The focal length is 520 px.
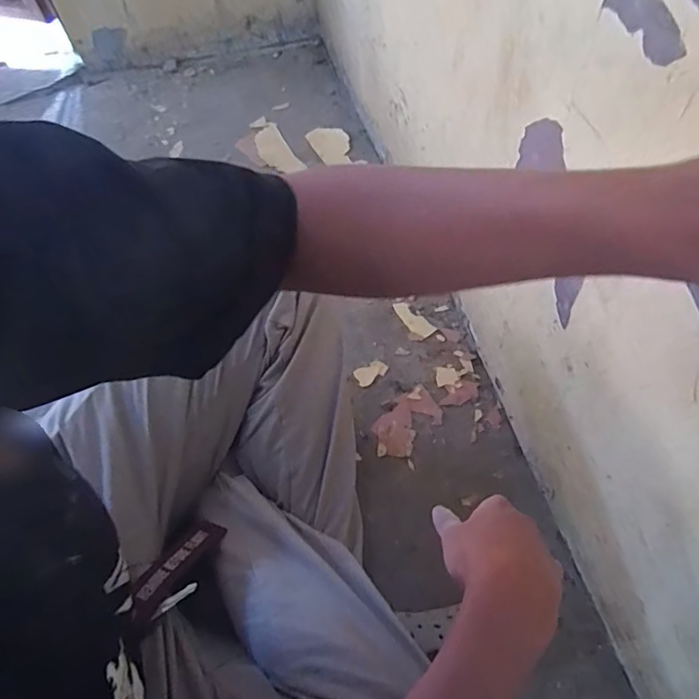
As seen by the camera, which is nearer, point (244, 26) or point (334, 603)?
point (334, 603)

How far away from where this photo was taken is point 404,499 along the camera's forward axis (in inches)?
27.50

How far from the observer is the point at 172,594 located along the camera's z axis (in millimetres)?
476

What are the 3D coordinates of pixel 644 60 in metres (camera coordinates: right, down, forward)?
(0.192, -0.187, 0.337)

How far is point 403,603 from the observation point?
2.025 feet

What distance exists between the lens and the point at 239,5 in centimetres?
131.6

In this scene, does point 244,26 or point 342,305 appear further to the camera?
point 244,26

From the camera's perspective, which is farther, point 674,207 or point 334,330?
point 334,330

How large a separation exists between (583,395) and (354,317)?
0.432m

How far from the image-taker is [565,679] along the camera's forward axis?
57.5 cm

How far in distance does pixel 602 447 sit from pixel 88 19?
1464 mm

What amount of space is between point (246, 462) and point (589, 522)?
0.396 meters

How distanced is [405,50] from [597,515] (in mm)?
698

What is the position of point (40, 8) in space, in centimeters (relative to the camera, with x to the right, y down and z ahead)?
(-73.3, -80.8, 130.5)

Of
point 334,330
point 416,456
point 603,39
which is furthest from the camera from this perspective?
point 416,456

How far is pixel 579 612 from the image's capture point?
0.606 meters

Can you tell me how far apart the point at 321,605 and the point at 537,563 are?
225mm

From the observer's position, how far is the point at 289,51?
1.380 m

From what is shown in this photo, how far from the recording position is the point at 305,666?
16.36 inches

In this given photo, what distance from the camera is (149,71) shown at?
1.381 meters

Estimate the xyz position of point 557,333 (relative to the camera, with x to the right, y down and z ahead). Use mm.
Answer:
(220, -16, 539)

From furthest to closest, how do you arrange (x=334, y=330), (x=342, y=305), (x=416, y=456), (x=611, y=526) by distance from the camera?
1. (x=342, y=305)
2. (x=416, y=456)
3. (x=334, y=330)
4. (x=611, y=526)

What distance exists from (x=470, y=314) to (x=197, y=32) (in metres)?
1.079
